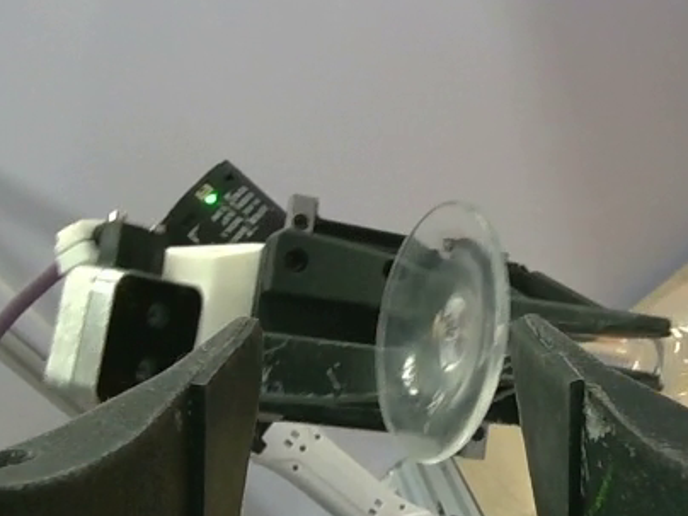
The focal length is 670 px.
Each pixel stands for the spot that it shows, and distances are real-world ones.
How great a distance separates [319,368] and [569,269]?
0.79m

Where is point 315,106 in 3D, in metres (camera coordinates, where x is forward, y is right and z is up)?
(0.811, -0.033, 0.183)

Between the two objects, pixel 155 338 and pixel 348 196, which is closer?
pixel 155 338

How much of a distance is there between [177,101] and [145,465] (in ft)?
2.49

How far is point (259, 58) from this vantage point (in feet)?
2.58

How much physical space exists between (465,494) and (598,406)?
0.83 meters

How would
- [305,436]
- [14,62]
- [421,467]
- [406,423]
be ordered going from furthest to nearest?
[421,467] → [14,62] → [305,436] → [406,423]

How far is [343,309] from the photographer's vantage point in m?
0.22

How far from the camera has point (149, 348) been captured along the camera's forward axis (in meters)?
0.21

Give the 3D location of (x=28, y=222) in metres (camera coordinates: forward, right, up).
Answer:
(0.807, -0.369, 0.042)

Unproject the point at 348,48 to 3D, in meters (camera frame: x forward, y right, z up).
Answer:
(0.795, 0.006, 0.249)

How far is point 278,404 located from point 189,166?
2.091 ft

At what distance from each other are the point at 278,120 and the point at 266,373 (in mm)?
633

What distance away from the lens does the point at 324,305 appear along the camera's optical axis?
217 mm

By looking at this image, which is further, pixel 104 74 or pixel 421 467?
pixel 421 467

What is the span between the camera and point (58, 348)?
207 mm

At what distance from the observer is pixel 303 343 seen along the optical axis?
21.3 centimetres

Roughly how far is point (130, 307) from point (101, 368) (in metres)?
0.02

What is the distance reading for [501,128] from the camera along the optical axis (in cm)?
84.9

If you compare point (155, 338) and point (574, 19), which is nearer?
point (155, 338)

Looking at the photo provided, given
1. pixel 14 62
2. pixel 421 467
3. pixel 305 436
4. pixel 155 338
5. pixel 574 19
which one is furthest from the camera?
pixel 421 467

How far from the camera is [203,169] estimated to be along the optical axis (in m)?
0.81

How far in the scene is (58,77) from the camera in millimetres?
764
